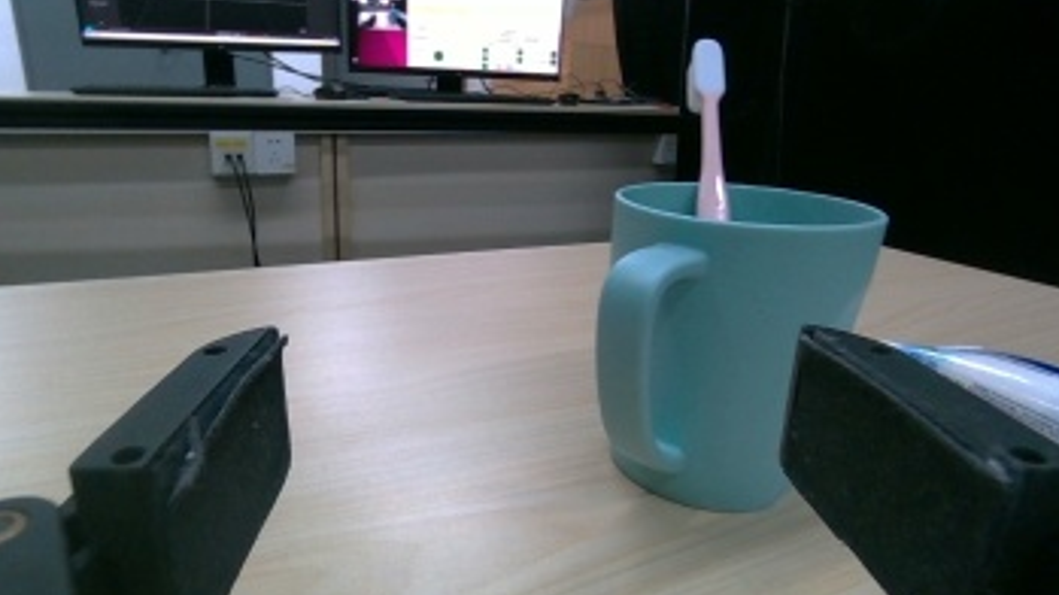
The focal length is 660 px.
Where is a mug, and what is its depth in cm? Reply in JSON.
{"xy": [717, 283], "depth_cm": 19.1}
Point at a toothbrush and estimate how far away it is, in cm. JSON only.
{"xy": [708, 56], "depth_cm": 27.2}
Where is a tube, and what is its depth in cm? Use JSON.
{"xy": [1048, 396], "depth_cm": 27.3}
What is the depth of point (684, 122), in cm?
136.3
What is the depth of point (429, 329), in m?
0.383
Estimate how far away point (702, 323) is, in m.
0.197
